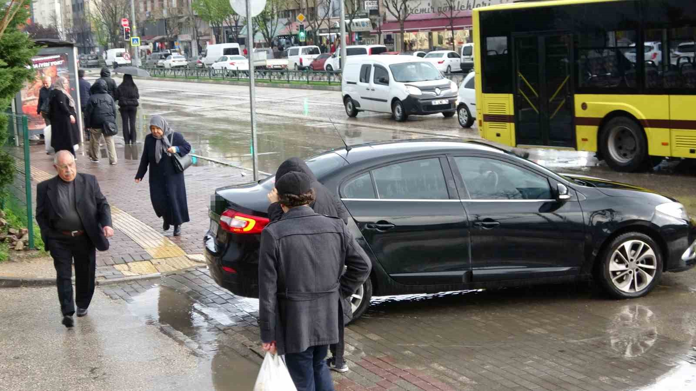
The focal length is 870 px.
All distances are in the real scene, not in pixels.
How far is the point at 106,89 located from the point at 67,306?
1106 centimetres

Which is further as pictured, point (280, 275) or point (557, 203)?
point (557, 203)

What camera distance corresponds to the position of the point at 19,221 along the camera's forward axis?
10492 millimetres

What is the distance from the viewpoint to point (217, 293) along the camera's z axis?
8141mm

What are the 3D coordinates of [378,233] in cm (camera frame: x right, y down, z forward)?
(24, 30, 679)

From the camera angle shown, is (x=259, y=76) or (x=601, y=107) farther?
(x=259, y=76)

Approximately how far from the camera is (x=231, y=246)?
674 centimetres

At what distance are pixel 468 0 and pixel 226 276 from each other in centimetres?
5652

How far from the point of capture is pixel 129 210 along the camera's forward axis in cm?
1230

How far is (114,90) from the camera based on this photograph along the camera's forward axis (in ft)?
67.3

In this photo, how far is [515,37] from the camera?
1554cm

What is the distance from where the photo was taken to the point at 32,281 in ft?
28.0

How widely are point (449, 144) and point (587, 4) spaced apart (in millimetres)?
8231

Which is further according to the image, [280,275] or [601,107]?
[601,107]

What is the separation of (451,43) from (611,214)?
5686 centimetres

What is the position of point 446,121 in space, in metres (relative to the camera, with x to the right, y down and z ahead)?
(2.80, -2.10, 24.52)

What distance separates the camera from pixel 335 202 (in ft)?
19.5

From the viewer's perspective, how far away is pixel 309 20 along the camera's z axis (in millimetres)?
72562

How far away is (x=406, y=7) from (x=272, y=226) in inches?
2320

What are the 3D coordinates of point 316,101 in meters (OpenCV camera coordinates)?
(-1.21, -3.61, 33.34)

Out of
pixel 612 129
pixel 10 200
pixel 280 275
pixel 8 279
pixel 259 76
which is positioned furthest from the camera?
pixel 259 76

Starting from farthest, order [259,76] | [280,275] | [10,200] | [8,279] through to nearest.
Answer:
[259,76]
[10,200]
[8,279]
[280,275]

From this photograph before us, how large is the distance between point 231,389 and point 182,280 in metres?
3.18
